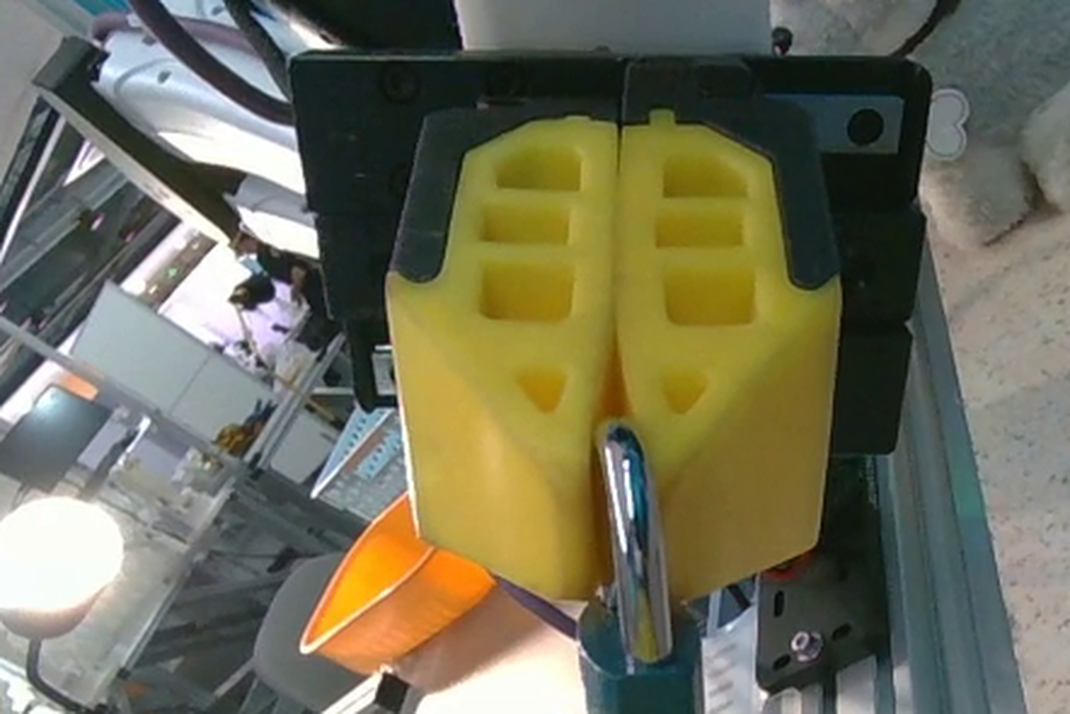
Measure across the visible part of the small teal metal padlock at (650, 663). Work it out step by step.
Real size ≈ 1.1 cm
Opposite edges: (581, 668), (701, 660)
Size in the image = √((701 - 581)² + (668 - 660)²) = 120 px
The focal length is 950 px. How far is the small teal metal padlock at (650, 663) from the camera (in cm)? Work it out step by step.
Distance from the camera = focal length · real size / size in the image = 950 · 1.1 / 120 = 8.7 cm
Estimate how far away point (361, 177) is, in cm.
14.7
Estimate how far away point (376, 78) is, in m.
0.140
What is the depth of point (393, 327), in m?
0.102
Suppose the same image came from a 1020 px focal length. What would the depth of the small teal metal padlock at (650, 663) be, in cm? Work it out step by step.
Distance from the camera = focal length · real size / size in the image = 1020 · 1.1 / 120 = 9.3 cm
